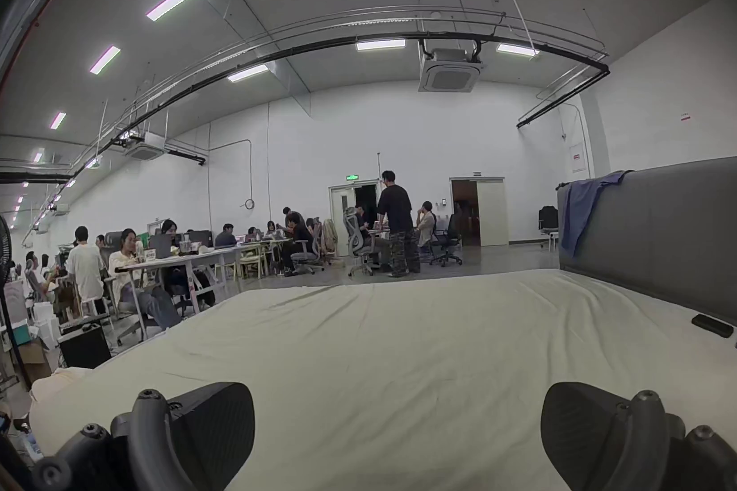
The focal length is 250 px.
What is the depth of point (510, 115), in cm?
673.6
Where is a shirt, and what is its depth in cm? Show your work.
Position in the image: (393, 202)
Endpoints: (392, 185), (395, 231)
Size in the image = √((395 - 392)² + (231 - 185)²) = 46 px
Actual size ≈ 75.0 cm
Depth = focal length · actual size / size in the image = 250 · 75.0 / 46 = 407.6 cm
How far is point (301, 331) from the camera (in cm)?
78.6
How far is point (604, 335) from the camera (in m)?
0.522
